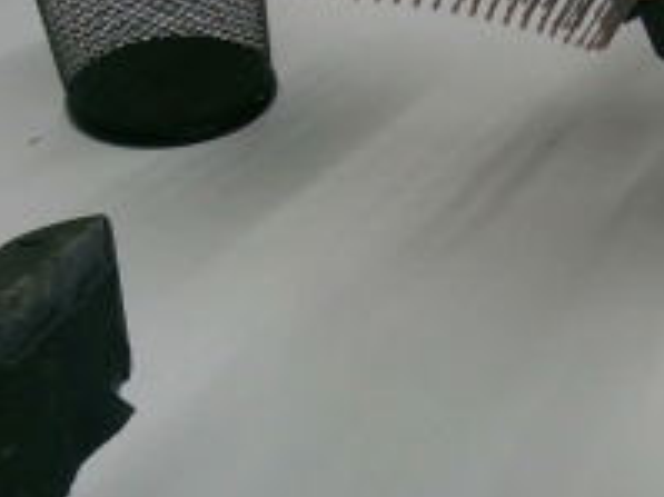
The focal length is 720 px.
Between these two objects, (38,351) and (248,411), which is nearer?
(38,351)

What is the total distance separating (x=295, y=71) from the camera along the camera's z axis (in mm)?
313

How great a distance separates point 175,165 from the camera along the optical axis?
25.9cm

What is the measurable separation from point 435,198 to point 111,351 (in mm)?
159

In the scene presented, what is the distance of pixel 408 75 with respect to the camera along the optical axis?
12.14 inches

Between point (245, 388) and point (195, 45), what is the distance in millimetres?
131

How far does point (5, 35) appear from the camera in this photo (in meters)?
0.352

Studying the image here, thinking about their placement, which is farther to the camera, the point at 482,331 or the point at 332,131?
the point at 332,131

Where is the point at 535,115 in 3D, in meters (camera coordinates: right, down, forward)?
(0.080, -0.052, 0.279)

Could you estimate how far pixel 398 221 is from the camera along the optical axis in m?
0.228

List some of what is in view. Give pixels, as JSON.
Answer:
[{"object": "mesh cup", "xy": [151, 11]}]

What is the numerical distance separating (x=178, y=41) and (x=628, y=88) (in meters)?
0.180

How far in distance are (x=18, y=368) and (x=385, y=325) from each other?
0.417ft

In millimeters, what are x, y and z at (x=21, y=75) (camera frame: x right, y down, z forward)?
(-131, -73, 319)

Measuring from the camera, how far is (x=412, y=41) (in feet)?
1.095

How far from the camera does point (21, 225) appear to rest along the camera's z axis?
23.4 centimetres

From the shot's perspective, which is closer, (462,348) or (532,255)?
(462,348)

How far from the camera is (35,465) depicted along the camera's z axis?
0.077m
